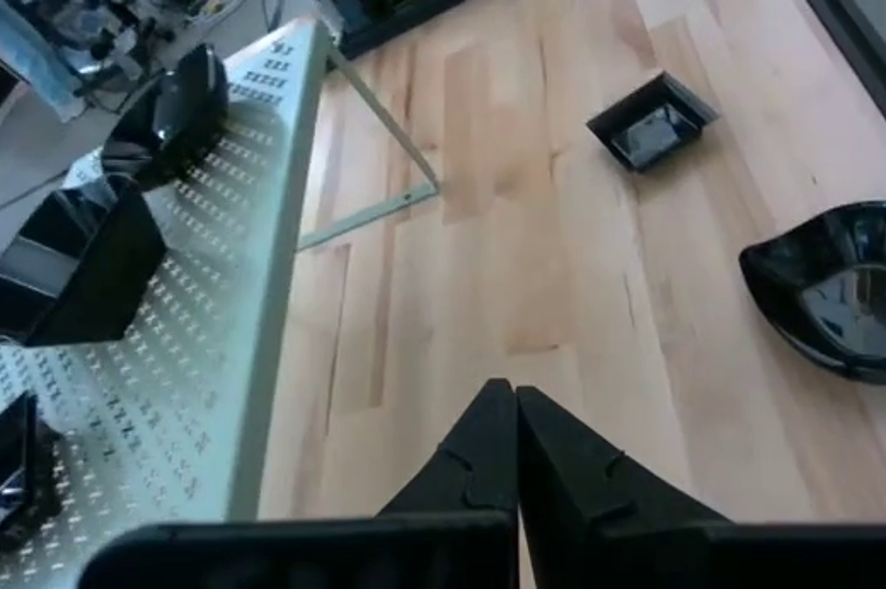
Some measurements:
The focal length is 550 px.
### Can the hand, opened 3 centimeters, get around the small square black plate at pixel (656, 120)? Return JSON.
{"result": false}

### camera to the small square black plate at pixel (656, 120) distance pls
(Unit: cm) Return JSON.
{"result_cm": 35.8}

